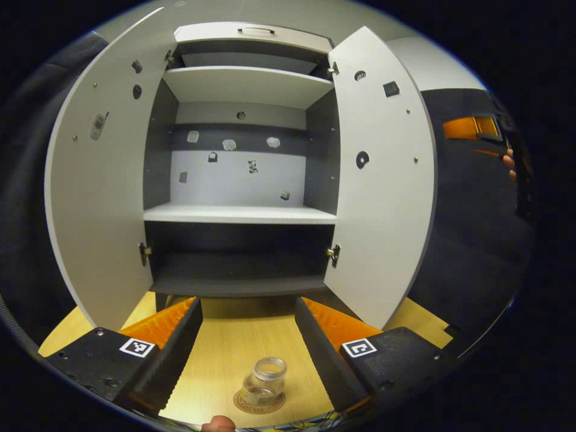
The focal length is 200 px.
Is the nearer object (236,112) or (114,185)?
(114,185)

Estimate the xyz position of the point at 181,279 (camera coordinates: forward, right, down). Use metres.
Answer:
(0.394, -0.255, 0.181)

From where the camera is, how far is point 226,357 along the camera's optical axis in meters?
0.30

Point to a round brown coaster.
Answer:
[258,409]

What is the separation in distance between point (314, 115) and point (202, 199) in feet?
1.68

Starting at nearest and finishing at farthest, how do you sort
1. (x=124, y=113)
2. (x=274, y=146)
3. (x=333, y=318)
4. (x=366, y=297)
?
(x=333, y=318) < (x=124, y=113) < (x=366, y=297) < (x=274, y=146)

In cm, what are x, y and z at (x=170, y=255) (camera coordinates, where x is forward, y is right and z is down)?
(50.6, -36.4, 14.2)

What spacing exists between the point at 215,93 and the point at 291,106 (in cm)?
28.4

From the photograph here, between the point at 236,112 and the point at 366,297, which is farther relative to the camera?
the point at 236,112

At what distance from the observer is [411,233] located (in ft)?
0.81

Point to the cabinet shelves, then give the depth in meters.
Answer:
[239, 213], 0.419 meters

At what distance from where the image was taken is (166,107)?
1.305 feet

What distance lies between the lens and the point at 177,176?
1.834 feet

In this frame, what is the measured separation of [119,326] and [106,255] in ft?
0.48

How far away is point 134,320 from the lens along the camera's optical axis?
0.32 meters

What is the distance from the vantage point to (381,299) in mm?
283

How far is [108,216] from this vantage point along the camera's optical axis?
0.632 feet

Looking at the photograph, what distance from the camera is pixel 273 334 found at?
40.9cm

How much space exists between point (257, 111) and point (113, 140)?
0.54 metres
